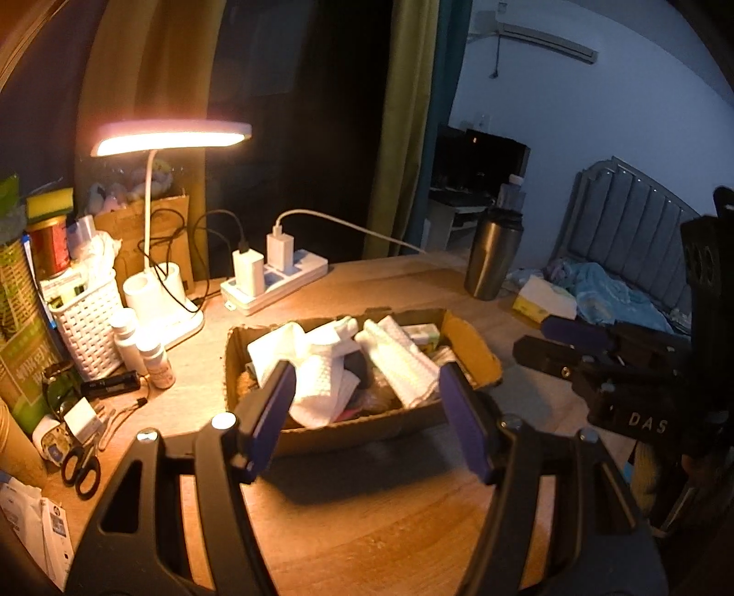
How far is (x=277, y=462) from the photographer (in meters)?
0.217

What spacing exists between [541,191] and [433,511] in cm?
217.8

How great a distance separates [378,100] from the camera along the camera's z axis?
0.890 m

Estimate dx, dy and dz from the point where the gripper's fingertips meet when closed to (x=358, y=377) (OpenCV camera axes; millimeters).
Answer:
(-6, 44, 135)

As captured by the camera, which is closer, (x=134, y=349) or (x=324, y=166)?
(x=134, y=349)

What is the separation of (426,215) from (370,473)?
1231mm

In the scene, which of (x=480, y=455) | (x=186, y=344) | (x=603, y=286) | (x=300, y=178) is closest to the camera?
(x=480, y=455)

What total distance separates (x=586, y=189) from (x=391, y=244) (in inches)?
63.93

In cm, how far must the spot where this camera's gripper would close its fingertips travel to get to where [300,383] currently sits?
10.8

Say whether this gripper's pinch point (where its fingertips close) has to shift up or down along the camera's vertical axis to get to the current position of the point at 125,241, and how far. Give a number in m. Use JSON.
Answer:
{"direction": "up", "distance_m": 0.111}

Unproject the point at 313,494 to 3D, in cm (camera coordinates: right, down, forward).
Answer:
(-4.4, 17.2, 19.7)

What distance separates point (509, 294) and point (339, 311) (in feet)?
1.194

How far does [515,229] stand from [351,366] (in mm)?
361

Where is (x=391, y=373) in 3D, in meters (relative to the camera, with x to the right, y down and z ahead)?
(0.025, 0.074, 0.262)

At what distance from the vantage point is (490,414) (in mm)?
81

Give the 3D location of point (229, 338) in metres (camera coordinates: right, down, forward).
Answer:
(-0.132, 0.040, 0.249)

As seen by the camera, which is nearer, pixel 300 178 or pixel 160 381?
pixel 160 381

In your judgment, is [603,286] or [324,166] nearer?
[324,166]

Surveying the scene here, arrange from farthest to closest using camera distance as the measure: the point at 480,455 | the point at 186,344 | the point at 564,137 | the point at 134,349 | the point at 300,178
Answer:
1. the point at 564,137
2. the point at 300,178
3. the point at 186,344
4. the point at 134,349
5. the point at 480,455

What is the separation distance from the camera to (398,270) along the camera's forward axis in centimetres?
57.2

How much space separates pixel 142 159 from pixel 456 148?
1.687 metres

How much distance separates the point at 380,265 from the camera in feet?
1.890

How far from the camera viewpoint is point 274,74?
0.728 m

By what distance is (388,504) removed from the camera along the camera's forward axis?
0.196m

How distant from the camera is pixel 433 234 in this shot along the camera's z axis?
1.307 m

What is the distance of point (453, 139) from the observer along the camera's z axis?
1459mm

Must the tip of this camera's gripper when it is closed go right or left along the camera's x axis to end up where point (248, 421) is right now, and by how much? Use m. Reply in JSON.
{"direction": "left", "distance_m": 0.036}
